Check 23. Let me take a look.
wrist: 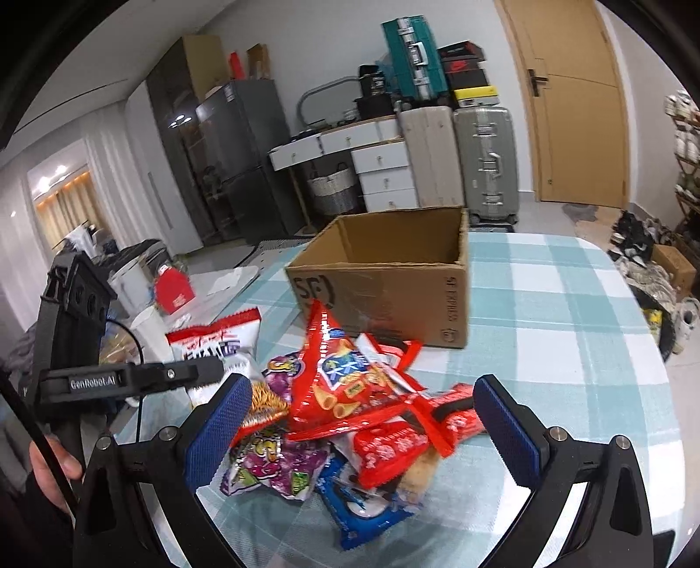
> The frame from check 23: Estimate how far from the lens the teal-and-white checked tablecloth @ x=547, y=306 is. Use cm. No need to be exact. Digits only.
29
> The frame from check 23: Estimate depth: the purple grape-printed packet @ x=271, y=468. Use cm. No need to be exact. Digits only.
18
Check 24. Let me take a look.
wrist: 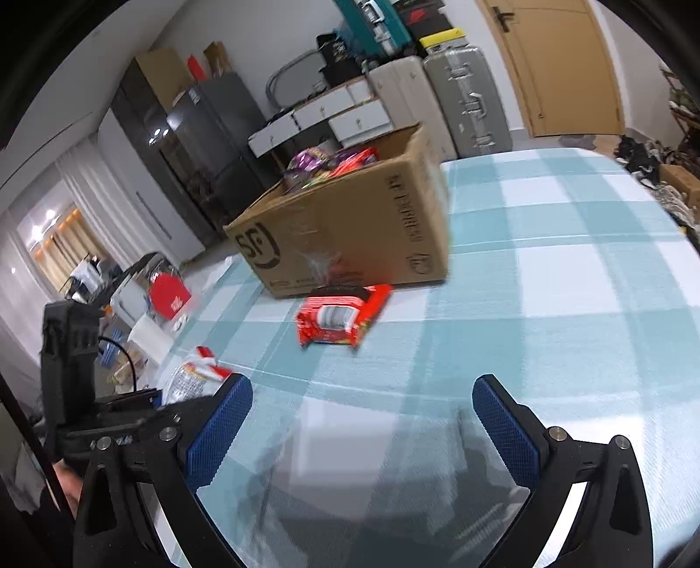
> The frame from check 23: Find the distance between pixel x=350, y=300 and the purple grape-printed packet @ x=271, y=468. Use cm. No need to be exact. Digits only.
19
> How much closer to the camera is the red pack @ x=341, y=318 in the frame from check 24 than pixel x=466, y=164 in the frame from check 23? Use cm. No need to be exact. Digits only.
120
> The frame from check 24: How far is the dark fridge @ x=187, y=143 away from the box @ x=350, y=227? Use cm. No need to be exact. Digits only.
251
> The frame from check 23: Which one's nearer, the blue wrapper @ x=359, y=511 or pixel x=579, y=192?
blue wrapper @ x=359, y=511
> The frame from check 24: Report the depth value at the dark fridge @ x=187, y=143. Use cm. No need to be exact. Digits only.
166
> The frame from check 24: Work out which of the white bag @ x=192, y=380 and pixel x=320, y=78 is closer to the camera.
white bag @ x=192, y=380
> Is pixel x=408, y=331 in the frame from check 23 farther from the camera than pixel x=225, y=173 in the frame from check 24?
no
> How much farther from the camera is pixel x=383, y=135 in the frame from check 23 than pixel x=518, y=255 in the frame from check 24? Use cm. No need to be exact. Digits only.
129
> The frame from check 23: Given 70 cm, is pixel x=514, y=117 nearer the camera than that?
no
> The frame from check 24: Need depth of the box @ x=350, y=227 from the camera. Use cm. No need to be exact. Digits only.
19
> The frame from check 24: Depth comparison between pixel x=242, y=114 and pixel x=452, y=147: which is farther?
pixel x=242, y=114
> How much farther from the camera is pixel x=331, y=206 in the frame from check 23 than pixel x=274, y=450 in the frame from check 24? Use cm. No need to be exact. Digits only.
177
